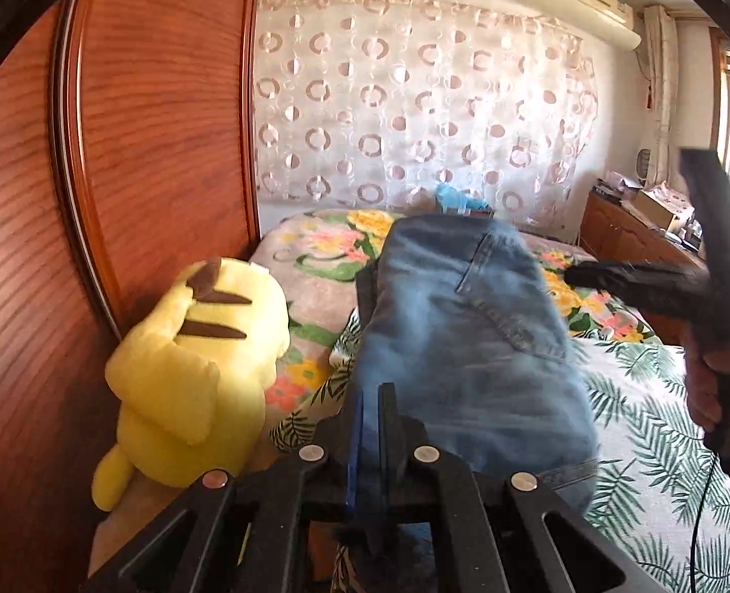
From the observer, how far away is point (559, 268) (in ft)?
3.56

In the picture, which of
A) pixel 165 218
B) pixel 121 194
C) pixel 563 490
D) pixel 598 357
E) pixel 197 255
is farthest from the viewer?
pixel 197 255

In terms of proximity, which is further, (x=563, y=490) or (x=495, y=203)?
(x=495, y=203)

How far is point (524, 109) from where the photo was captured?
149.8 centimetres

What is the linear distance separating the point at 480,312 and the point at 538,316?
5.0cm

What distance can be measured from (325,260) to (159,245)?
0.48m

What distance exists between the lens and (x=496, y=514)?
0.191ft

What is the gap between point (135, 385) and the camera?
0.28 metres

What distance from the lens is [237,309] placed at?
1.473 ft

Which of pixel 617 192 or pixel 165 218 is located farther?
pixel 617 192

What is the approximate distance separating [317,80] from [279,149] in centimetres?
50.2

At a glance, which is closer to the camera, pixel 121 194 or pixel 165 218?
pixel 121 194

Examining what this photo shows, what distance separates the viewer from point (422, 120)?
5.374 ft

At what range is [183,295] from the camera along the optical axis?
39.6 centimetres

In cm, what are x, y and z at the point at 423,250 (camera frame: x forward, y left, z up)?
(26.0, -4.9, 3.9)

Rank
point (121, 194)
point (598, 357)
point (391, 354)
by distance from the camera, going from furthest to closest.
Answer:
point (121, 194) > point (598, 357) > point (391, 354)

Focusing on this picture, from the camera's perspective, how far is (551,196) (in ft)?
5.76

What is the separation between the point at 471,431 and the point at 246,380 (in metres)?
0.33

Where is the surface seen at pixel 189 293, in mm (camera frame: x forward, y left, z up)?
(406, 255, 7)

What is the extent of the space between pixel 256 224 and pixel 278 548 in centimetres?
117.2

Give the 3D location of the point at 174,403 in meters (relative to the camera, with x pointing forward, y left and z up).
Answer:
(0.286, 0.212, -0.114)

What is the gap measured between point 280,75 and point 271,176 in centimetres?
67.7

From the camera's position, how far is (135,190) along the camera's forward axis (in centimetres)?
44.6
